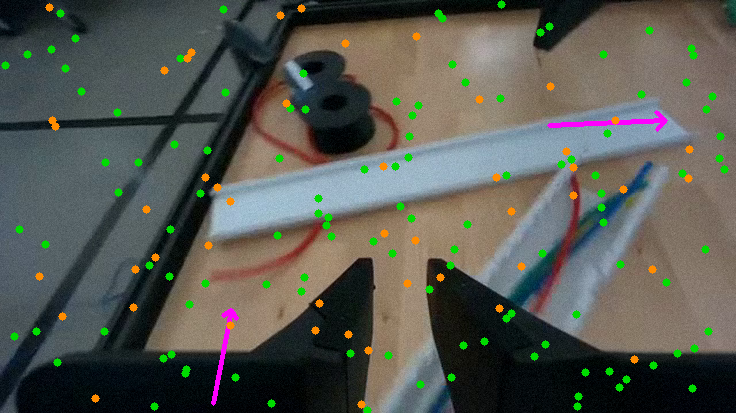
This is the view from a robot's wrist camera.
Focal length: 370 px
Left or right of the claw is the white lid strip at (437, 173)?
right
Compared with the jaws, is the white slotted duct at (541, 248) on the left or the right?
right
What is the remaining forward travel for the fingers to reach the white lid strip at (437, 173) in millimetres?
204
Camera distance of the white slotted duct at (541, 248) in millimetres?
255
